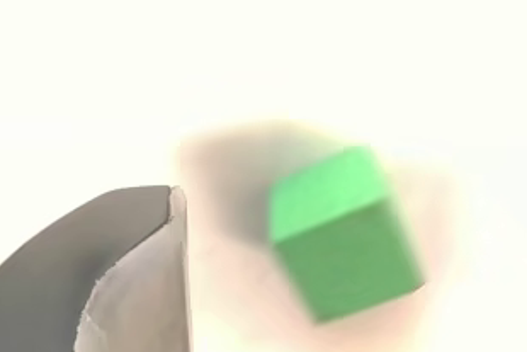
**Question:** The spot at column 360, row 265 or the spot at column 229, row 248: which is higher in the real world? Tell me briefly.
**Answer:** It's the spot at column 360, row 265.

